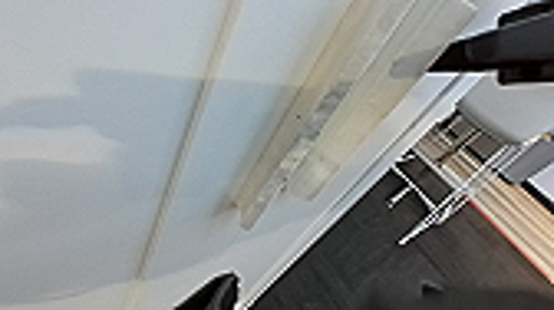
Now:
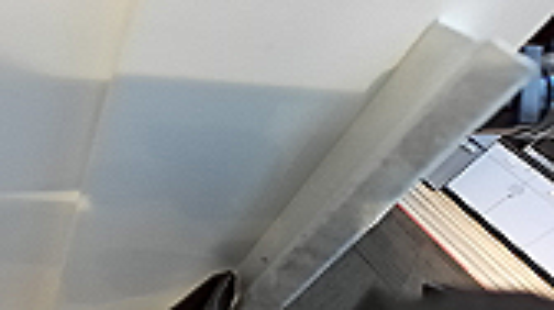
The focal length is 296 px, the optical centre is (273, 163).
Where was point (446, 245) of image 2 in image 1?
[525, 249]
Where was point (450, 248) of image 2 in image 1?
[529, 253]
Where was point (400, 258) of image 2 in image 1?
[470, 261]
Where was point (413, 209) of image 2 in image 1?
[487, 207]
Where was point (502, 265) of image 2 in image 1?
out of view
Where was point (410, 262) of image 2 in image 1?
[481, 265]
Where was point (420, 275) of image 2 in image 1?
[492, 281]
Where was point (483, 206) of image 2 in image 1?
out of view
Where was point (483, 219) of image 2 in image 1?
out of view
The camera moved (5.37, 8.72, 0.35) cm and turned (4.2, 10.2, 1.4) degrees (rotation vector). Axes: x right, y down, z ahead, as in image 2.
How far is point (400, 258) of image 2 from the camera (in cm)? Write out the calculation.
Same point in image 1: (470, 261)
Lens distortion: small
With the camera's turn undone = (470, 261) rotated by (-4.2, -10.2, -1.4) degrees = (407, 271)
Shift in y = 271 - 258 = 13 px
Pixels from centre = 271 - 163 = 108 px
Depth = (focal length · move down - pixels from centre · move ahead) / shift = (296 · 8.72 - 108 · 0.35) / 13 = (2581.12 - 37.8) / 13 = 2543.32 / 13 = 195.6 cm
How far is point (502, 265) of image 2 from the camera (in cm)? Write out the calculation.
Same point in image 1: out of view, so can't triangulate
Estimated depth ≈ 260.3 cm
